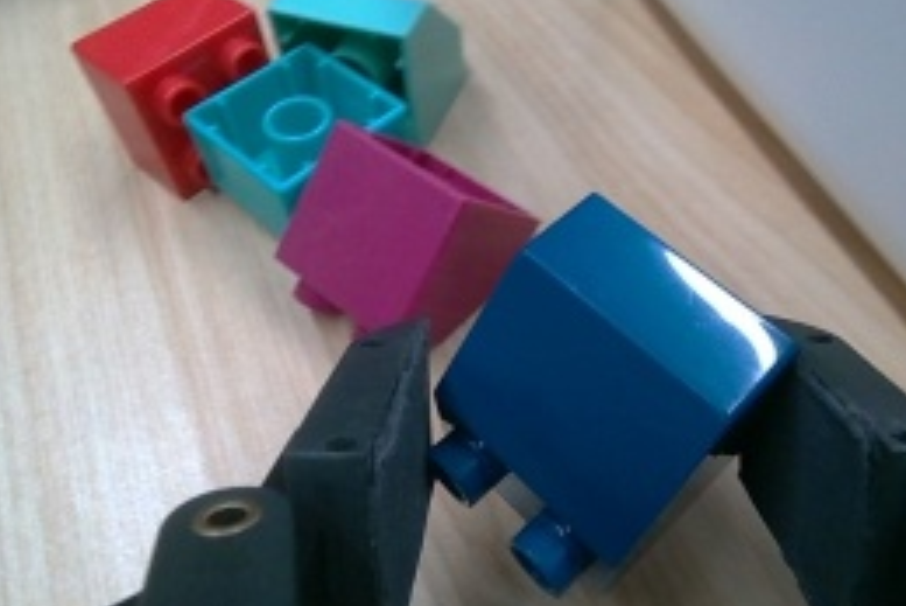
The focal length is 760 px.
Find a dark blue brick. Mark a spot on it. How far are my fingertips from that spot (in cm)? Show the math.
Where the fingertips would meet: pixel (587, 366), depth ≈ 11.2 cm
Dark blue brick: pixel (599, 383), depth ≈ 8.4 cm
Ahead = object depth − fingertip depth = 8.4 − 11.2 = -2.8 cm
Right of the fingertips ≈ -0.1 cm
Down from the fingertips ≈ 0.0 cm
Total distance = √(ahead² + right² + down²) = √((-2.8)² + (-0.1)² + 0.0²) = 2.8 cm
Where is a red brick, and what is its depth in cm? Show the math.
Position in the image: (166, 68)
Edge pixels: (117, 127), (262, 50)
Span in the image = √((262 − 117)² + (127 − 50)²) = 164 px
Actual span ≈ 3.4 cm
Depth = focal length × actual span / span in the image = 760 × 3.4 / 164 = 15.8 cm
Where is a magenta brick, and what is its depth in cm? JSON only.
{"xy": [390, 232], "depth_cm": 12.7}
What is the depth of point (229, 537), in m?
0.062
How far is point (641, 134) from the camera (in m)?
0.179
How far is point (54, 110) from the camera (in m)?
0.183
